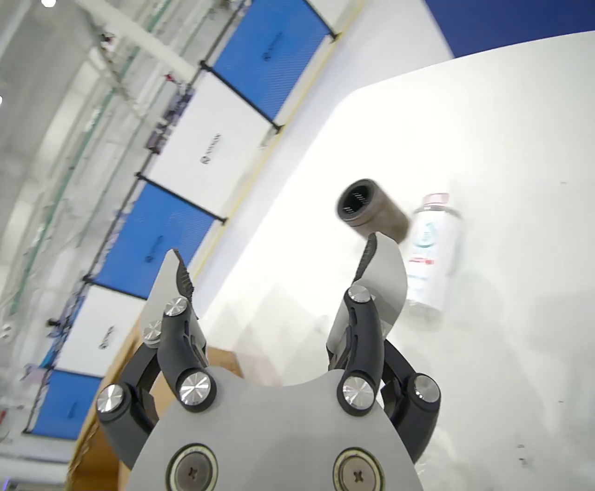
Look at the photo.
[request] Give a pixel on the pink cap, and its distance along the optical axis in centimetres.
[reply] (436, 199), 19.7 cm
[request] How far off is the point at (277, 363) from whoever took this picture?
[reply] Roughly 31.8 cm
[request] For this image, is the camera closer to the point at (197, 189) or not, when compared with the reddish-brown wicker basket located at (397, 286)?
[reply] No reddish-brown wicker basket visible
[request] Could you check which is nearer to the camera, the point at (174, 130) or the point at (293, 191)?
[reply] The point at (293, 191)
